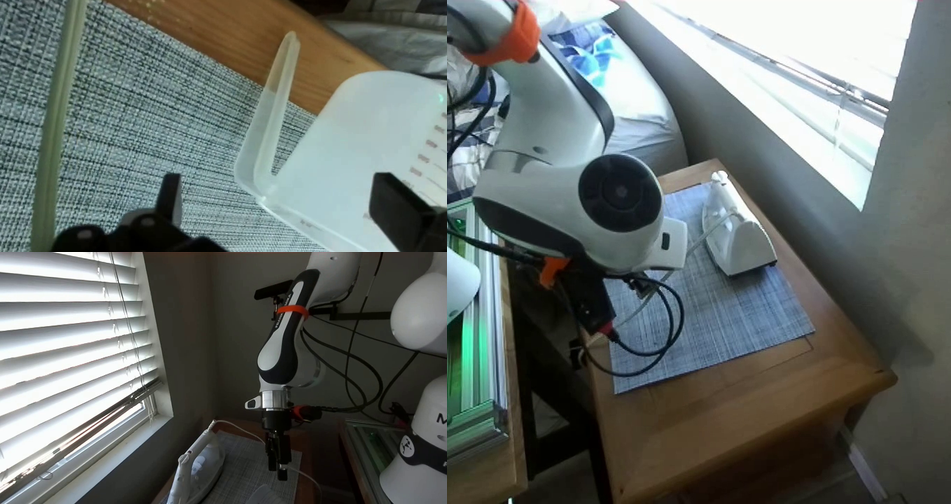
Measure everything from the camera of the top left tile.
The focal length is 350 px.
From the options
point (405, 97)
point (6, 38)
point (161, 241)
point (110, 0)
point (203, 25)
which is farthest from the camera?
point (405, 97)

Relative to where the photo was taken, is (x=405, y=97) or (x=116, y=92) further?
(x=405, y=97)

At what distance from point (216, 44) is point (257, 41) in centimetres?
3.2

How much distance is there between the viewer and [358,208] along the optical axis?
0.197 metres

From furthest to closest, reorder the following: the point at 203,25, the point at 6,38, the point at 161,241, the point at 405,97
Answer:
the point at 405,97 > the point at 203,25 > the point at 6,38 > the point at 161,241

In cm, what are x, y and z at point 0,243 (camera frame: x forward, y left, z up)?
(16.5, 10.8, -5.7)

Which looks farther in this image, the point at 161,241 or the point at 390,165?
the point at 390,165

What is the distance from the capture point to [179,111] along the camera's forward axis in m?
0.204

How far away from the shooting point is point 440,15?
0.604 meters

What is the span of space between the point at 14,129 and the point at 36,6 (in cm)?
5.3

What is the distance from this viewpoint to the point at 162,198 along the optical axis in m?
0.129

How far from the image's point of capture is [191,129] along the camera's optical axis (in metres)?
0.215

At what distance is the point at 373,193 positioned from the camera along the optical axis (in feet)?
0.525

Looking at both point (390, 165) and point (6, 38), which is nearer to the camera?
point (6, 38)

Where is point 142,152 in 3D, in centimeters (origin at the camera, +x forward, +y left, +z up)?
(19.9, 4.6, -1.5)

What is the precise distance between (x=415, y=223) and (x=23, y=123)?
16.4 cm

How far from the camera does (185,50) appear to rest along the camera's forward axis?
192mm

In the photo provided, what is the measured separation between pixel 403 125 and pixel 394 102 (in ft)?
0.057

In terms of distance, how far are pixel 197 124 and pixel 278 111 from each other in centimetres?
6.4

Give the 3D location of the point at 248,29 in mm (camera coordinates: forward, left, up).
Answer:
(218, -15, 58)

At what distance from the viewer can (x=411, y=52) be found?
2.016ft

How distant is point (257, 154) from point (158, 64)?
10.8 centimetres

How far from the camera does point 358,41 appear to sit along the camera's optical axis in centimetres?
66.0
